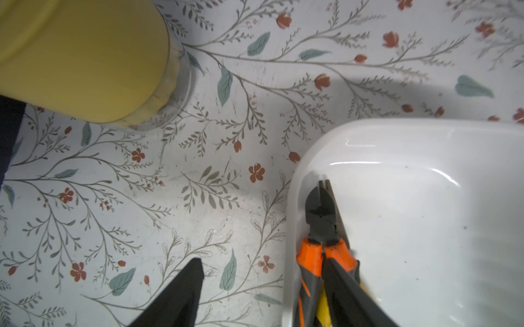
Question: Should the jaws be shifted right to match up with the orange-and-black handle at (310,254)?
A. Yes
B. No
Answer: A

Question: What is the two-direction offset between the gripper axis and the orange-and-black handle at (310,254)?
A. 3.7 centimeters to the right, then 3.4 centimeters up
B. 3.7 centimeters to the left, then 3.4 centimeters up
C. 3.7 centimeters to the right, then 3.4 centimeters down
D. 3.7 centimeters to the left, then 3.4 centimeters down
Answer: C

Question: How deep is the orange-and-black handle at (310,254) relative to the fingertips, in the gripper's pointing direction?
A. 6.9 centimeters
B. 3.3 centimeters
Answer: B

